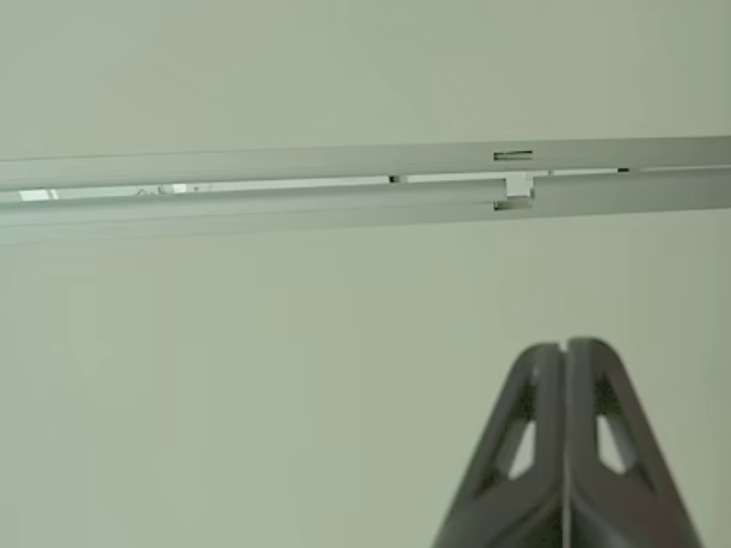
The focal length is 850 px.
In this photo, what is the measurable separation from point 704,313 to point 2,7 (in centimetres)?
70.2

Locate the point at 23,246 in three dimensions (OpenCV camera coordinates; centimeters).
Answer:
(-32.7, -2.5, 90.9)

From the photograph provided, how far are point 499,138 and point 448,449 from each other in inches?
14.72

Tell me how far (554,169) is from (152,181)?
37.7 centimetres

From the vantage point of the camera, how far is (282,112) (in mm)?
796

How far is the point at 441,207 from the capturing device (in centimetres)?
81.5

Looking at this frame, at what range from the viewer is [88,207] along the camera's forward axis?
874 mm

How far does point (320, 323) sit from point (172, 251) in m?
0.160

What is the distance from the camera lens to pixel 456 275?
854 millimetres

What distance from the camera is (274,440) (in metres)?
0.994

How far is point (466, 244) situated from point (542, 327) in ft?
0.392

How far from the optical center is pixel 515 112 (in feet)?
2.486

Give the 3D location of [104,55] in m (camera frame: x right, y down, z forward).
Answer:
(-0.221, -0.188, 0.799)

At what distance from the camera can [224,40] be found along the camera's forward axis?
0.772m

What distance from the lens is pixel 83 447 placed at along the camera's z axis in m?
1.033

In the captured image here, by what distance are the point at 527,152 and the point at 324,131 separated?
185mm

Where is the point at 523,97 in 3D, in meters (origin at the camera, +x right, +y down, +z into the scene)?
(0.141, -0.157, 0.749)

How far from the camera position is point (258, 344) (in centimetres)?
93.1
